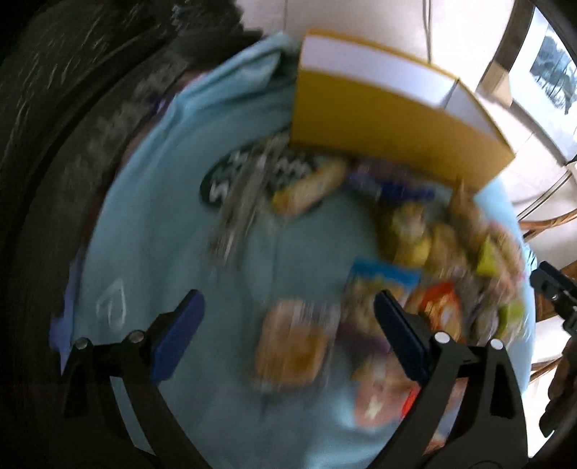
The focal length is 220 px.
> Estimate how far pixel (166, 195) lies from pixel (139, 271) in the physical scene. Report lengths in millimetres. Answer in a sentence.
As the crow flies, pixel (139, 271) to pixel (166, 195) is 96 millimetres.
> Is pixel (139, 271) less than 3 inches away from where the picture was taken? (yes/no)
No.
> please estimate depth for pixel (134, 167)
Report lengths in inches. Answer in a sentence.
Measured from the camera, pixel (134, 167) is 8.9 inches away.
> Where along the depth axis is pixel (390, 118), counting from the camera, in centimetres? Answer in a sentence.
The camera sees pixel (390, 118) at a depth of 19.7 centimetres.
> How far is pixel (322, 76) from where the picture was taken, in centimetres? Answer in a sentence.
The z-distance from the camera to pixel (322, 76) is 17.0 centimetres.
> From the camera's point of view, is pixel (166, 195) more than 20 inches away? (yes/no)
No.
